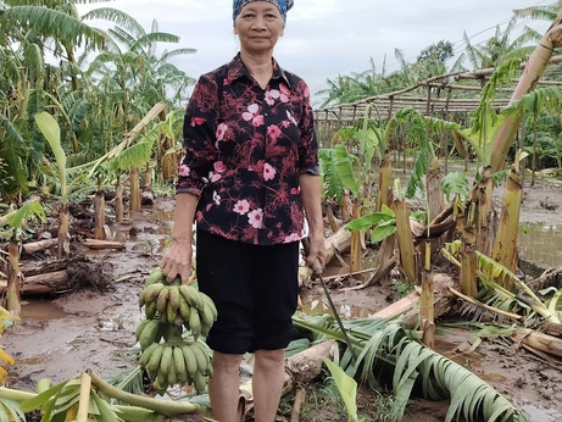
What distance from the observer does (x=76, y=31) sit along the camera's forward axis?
8840mm

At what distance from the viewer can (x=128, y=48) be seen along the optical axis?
16.1 m

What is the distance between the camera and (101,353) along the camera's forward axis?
4338mm

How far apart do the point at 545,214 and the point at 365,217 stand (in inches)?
326

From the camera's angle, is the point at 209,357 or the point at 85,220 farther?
the point at 85,220

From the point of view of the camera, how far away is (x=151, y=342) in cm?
240

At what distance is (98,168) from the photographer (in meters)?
9.45

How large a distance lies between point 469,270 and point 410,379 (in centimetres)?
191

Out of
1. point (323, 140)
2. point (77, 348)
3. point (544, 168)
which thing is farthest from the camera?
point (544, 168)

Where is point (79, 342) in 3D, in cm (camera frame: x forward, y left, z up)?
(458, 152, -99)

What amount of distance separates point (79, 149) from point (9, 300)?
853 cm

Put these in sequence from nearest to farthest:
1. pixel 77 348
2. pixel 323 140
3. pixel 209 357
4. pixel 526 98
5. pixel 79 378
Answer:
pixel 79 378
pixel 209 357
pixel 77 348
pixel 526 98
pixel 323 140

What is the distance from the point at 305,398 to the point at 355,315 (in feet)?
6.74

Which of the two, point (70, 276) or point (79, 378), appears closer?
point (79, 378)

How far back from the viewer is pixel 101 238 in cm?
837

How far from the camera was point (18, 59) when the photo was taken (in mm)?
10230

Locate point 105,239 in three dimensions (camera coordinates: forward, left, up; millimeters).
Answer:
(8408, 2467, -401)

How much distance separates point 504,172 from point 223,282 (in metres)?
3.98

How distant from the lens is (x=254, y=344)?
8.56 ft

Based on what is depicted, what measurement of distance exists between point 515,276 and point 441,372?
6.95 feet

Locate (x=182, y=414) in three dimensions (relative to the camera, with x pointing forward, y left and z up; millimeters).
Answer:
(2564, 412, -829)

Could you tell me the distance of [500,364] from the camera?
14.7 ft

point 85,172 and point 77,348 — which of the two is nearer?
point 77,348
